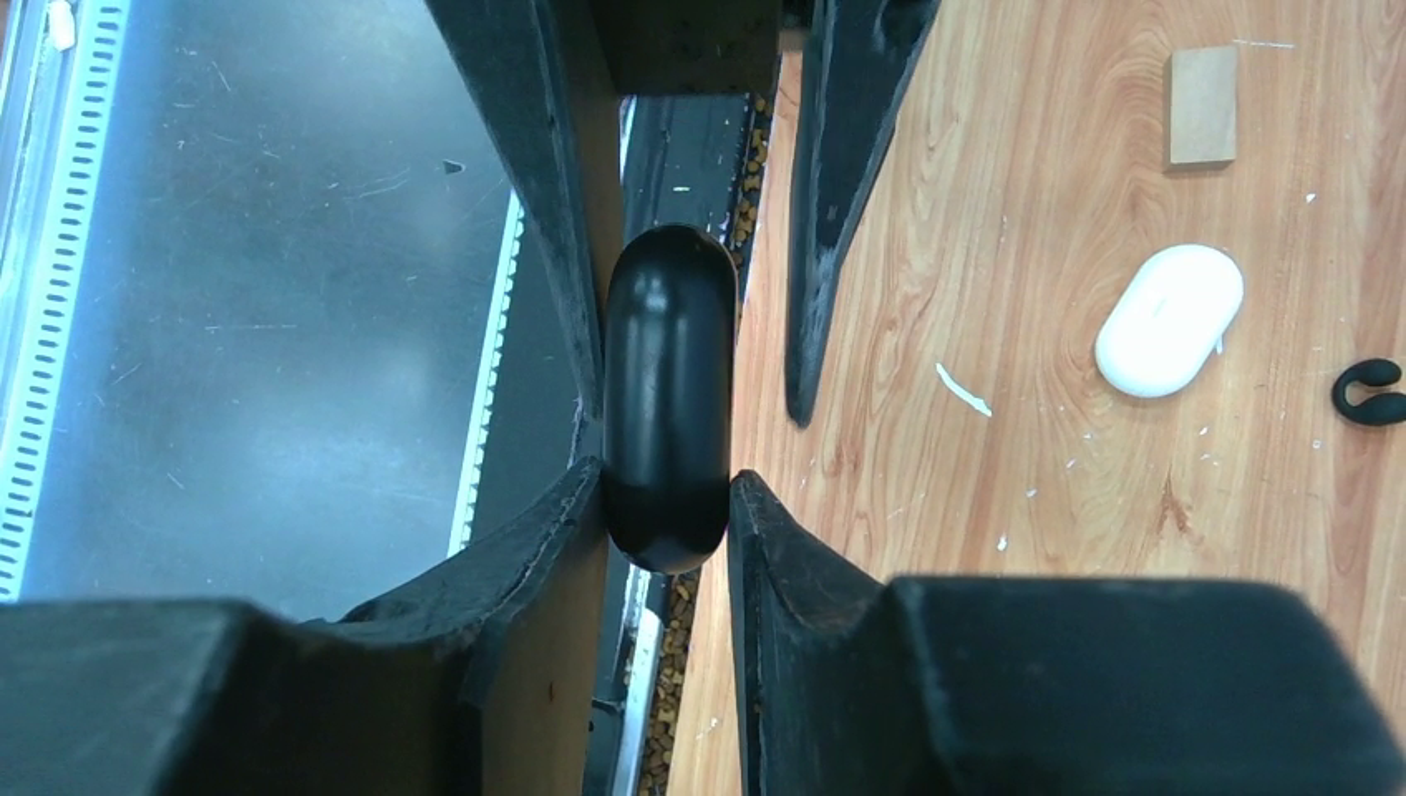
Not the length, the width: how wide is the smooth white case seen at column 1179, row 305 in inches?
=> 1.6 in
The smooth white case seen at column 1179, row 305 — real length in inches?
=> 2.6 in
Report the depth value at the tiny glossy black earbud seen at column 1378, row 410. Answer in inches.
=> 10.9 in
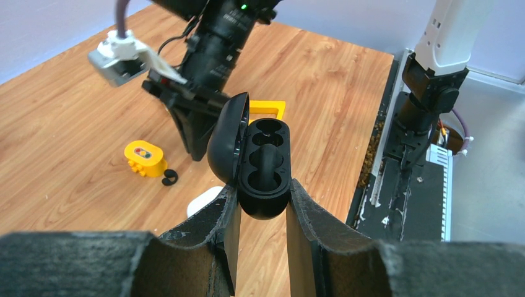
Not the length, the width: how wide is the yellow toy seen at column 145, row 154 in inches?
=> 1.8 in
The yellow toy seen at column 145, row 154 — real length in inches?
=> 2.7 in
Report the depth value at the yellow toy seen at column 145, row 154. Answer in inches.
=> 16.0 in
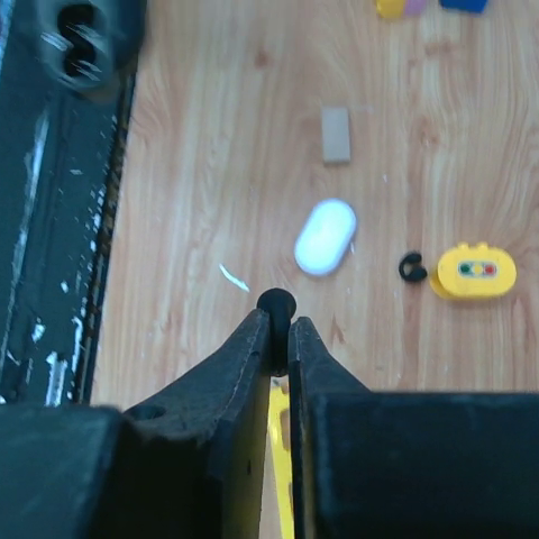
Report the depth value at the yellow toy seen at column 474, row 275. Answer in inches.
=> 15.2 in
